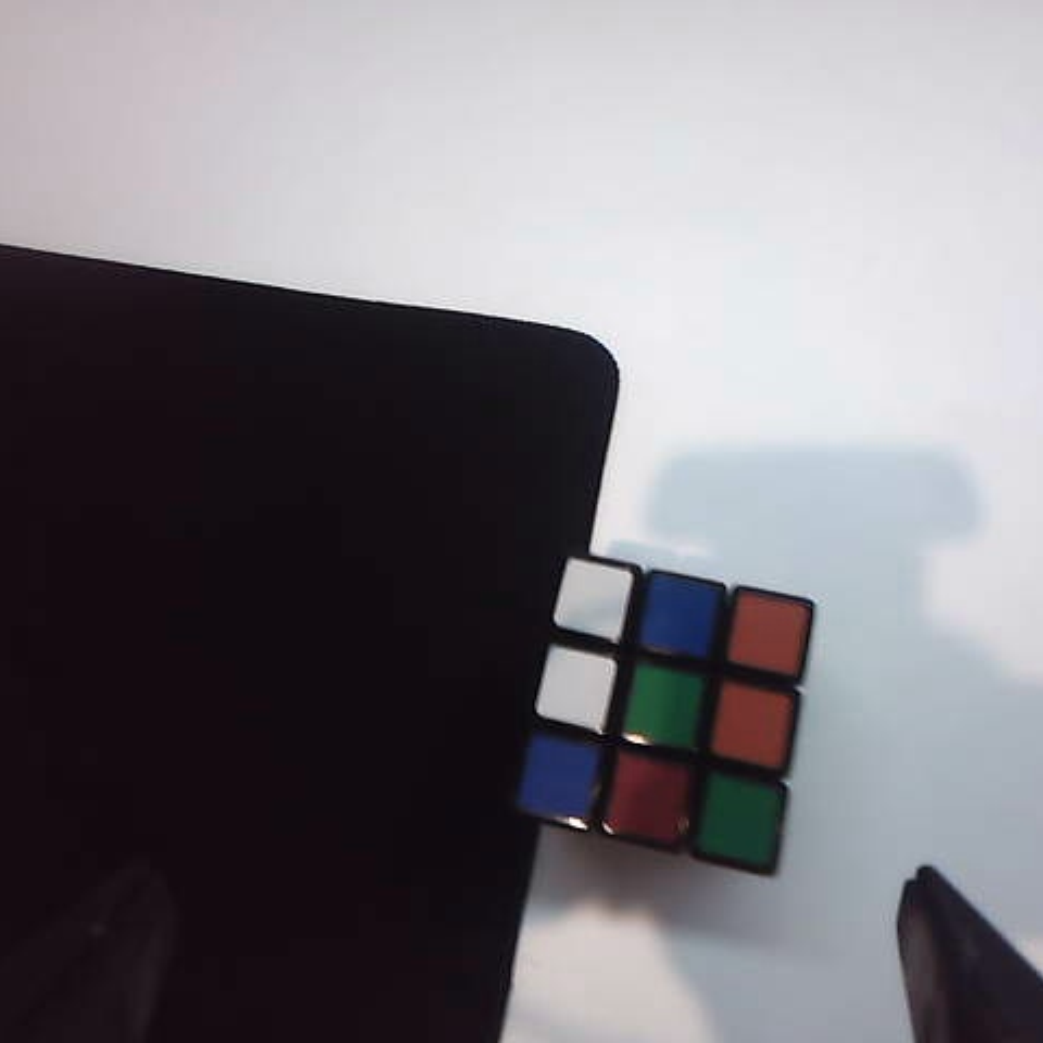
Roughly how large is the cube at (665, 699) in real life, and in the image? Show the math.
Real size ≈ 1.6 cm
Edges: (658, 744), (671, 667)
Size in pixels = √((671 - 658)² + (744 - 667)²) = 78 px
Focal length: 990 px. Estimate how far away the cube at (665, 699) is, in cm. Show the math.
Depth = focal length · real size / size in pixels = 990 · 1.6 / 78 = 20.3 cm
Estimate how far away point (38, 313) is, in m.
0.30
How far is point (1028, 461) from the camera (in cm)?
27.3
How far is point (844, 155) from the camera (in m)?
0.29
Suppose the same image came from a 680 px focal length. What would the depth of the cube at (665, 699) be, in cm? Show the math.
Depth = focal length · real size / size in pixels = 680 · 1.6 / 78 = 13.9 cm
